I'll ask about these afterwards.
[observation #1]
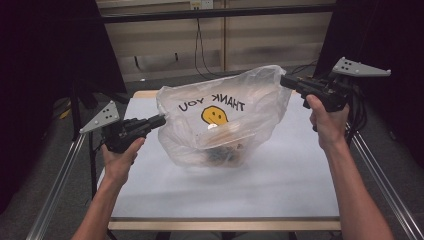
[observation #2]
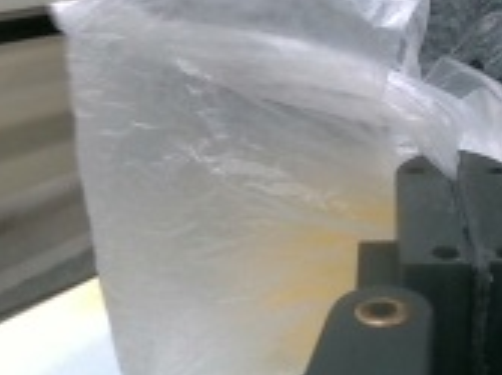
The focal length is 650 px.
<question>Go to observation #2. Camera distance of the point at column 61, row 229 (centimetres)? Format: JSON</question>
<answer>{"value_cm": 206.7}</answer>
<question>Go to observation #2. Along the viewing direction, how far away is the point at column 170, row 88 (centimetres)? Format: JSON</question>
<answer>{"value_cm": 15.8}</answer>
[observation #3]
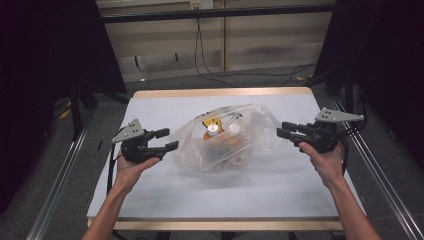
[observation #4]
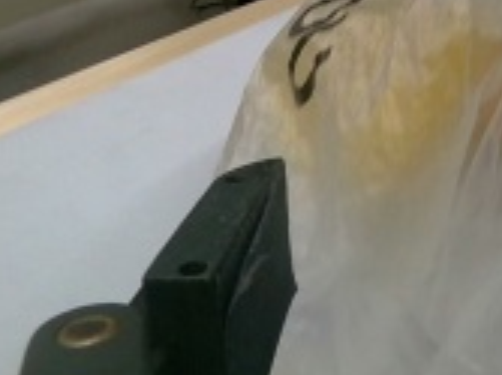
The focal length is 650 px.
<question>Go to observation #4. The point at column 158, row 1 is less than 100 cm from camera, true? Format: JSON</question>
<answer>{"value": false}</answer>
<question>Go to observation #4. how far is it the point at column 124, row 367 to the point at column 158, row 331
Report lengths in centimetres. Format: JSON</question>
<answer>{"value_cm": 1.0}</answer>
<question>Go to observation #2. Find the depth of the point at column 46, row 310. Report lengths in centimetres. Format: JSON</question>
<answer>{"value_cm": 54.7}</answer>
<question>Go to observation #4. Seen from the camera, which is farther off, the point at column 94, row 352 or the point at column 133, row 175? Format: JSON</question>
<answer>{"value": "point at column 133, row 175"}</answer>
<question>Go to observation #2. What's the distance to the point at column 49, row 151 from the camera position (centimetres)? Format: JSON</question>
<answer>{"value_cm": 181.2}</answer>
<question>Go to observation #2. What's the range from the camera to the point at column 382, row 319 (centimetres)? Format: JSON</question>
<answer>{"value_cm": 6.8}</answer>
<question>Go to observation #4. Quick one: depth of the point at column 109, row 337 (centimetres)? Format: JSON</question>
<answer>{"value_cm": 7.7}</answer>
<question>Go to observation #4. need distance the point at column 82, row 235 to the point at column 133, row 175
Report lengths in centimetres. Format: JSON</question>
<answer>{"value_cm": 5.0}</answer>
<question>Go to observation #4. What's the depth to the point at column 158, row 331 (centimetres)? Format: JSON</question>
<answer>{"value_cm": 8.1}</answer>
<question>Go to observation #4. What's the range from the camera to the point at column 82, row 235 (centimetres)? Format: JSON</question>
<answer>{"value_cm": 35.1}</answer>
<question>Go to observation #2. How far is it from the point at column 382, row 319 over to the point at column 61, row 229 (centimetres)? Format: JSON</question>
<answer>{"value_cm": 207.6}</answer>
